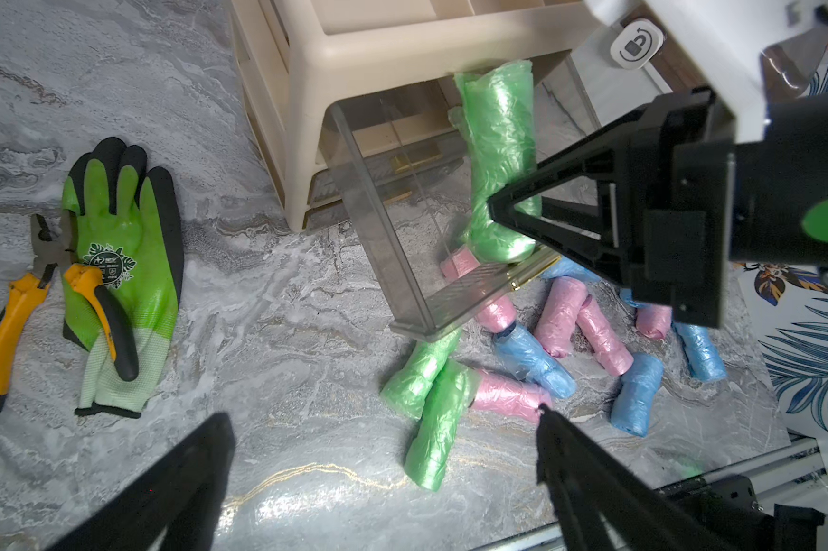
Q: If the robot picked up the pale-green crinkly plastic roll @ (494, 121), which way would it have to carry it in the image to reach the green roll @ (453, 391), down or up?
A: down
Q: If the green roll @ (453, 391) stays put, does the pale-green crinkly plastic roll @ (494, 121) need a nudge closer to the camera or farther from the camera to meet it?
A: farther
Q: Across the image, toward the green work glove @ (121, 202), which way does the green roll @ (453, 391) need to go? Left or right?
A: left
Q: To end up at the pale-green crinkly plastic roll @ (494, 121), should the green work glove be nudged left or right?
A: right
